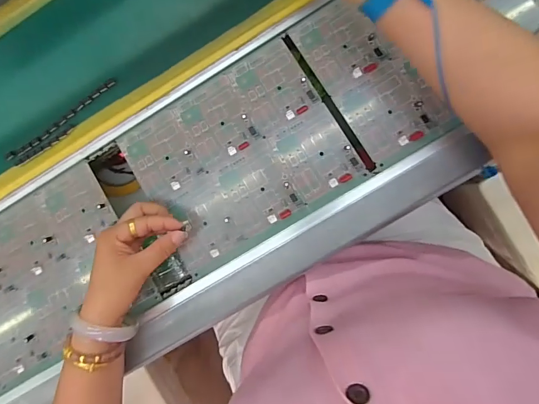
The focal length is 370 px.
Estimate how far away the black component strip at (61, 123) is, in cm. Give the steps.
Edge pixels: (8, 162), (116, 84)
True span: about 15.1 cm
Apparent span = sqrt((116 - 8)^2 + (162 - 84)^2) = 133 px
Distance = focal length * true span / apparent span = 370 * 15.1 / 133 = 42.0 cm
